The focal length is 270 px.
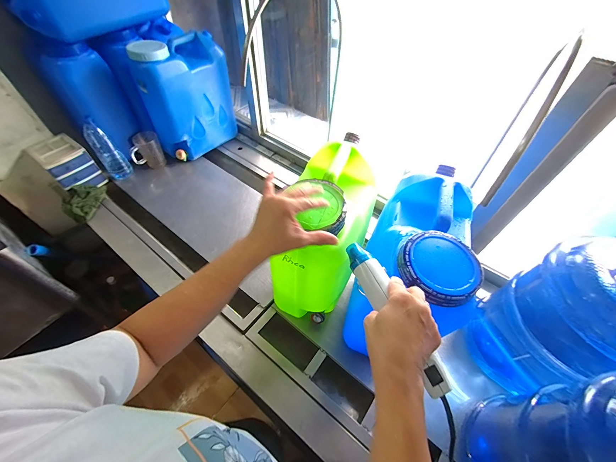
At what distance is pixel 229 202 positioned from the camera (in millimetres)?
1042

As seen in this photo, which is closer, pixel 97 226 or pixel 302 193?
pixel 302 193

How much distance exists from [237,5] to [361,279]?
3.617 feet

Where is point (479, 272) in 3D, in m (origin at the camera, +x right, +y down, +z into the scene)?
(0.256, 0.062, 0.403)

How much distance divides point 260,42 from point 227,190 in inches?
22.69

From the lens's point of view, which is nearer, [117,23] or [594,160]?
[594,160]

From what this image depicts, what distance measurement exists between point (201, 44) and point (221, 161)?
45.4cm

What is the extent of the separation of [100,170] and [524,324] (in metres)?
1.44

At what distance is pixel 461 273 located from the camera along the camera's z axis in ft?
1.32

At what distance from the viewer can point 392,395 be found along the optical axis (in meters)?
0.26

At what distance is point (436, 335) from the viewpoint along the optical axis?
0.998ft

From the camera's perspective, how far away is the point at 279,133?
1.52 metres

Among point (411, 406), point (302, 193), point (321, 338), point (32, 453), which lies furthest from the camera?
point (321, 338)

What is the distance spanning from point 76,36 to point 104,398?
1132mm

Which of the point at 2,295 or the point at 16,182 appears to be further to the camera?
the point at 16,182

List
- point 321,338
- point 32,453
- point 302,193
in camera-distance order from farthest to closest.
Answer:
point 321,338, point 302,193, point 32,453

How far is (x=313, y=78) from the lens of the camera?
1.42 metres

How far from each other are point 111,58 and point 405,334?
1.24m

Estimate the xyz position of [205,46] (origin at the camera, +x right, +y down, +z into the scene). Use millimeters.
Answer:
(-389, -700, 1022)

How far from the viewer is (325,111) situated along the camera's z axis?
1.48 metres

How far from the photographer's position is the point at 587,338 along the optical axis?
44.3 cm

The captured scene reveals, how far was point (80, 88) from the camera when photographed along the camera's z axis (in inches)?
36.55

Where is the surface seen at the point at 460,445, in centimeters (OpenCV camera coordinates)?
(34.3, 48.2, 60.6)
